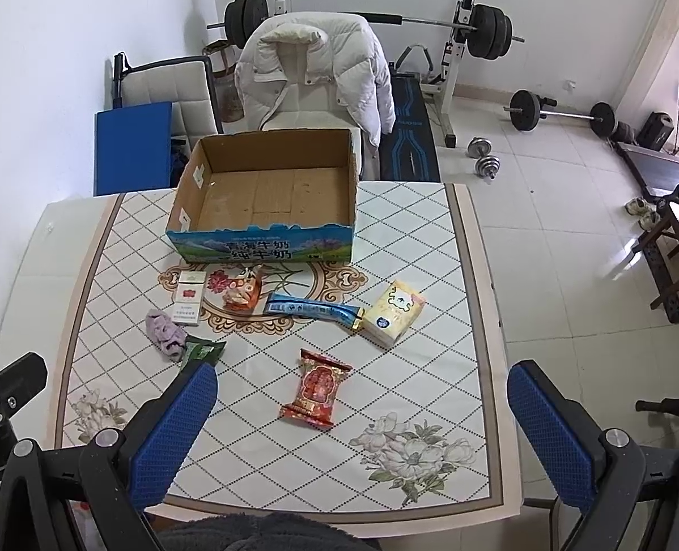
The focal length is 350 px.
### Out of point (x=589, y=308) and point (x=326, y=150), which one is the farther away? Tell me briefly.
Of point (x=589, y=308) and point (x=326, y=150), the one farther from the camera is point (x=589, y=308).

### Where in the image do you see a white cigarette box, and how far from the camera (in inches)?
(x=190, y=296), 24 inches

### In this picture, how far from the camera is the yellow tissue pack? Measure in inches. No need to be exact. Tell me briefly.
The yellow tissue pack appears at a camera distance of 22 inches.

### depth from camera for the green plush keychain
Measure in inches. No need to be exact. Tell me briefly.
This photo doesn't show any green plush keychain.

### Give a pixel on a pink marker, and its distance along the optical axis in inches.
I can't spot any pink marker.

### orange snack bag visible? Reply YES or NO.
YES

